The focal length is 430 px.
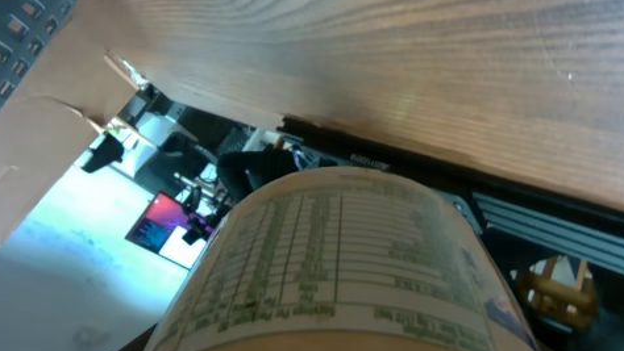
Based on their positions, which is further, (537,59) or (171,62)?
(171,62)

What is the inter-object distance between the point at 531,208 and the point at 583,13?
0.161 m

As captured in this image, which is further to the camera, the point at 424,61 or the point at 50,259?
the point at 50,259

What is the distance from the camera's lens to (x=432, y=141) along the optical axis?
1.084 feet

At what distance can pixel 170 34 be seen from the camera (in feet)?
1.620

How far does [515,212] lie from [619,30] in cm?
16.9

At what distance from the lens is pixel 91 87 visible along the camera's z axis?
0.805 meters

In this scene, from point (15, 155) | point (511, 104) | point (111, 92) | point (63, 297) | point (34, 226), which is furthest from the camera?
point (63, 297)

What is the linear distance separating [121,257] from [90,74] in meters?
3.966

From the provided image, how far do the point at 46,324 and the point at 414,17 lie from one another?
4.951 m

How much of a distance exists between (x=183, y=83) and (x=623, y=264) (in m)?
0.594

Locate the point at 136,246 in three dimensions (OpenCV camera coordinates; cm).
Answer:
(-174.0, 70.9, 436.9)

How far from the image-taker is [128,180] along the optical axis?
4.203m

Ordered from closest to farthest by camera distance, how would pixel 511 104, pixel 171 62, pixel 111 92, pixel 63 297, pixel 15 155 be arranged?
pixel 511 104, pixel 171 62, pixel 15 155, pixel 111 92, pixel 63 297

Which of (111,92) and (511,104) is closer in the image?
(511,104)

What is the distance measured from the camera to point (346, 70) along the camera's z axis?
316mm

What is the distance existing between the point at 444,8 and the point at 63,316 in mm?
4925

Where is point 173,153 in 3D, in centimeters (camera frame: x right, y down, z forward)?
(-130.1, -21.1, 413.5)

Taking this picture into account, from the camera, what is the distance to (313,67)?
0.345 meters

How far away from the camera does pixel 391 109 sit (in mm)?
326

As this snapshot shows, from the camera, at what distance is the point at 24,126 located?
757 millimetres

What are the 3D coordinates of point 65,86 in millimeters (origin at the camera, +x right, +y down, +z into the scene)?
(-426, -155, 770)

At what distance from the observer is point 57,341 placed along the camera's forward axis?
4.250 m
